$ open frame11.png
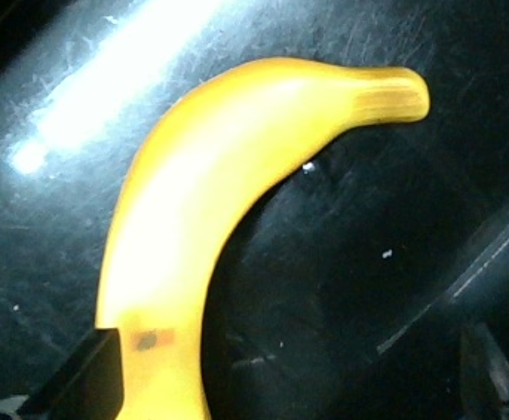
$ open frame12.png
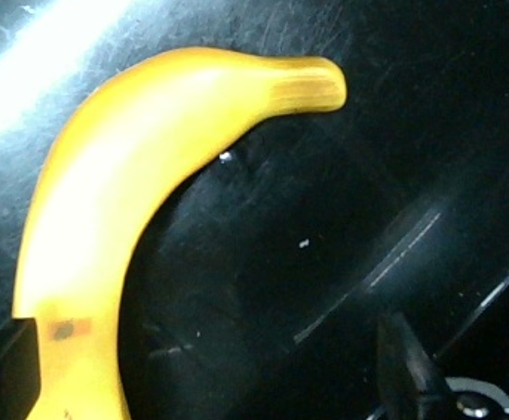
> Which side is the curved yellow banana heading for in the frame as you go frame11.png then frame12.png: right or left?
Left
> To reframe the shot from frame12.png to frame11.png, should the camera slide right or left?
Left
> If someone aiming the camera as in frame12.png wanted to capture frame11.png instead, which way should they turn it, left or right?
Left
